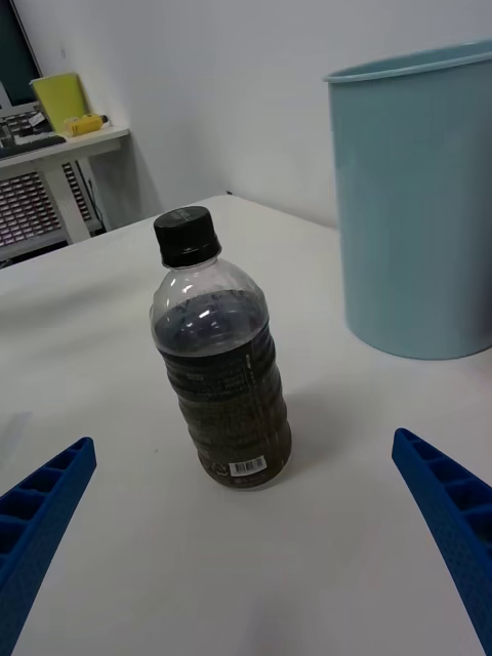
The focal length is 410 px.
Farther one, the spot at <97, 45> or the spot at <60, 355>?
The spot at <97, 45>
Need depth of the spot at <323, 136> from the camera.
0.575 metres
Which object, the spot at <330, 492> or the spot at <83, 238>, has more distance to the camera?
The spot at <83, 238>
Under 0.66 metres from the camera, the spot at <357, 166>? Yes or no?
Yes
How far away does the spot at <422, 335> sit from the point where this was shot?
0.334 metres
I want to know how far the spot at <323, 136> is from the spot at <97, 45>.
1.202 metres
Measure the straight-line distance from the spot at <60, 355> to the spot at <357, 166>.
0.373 metres
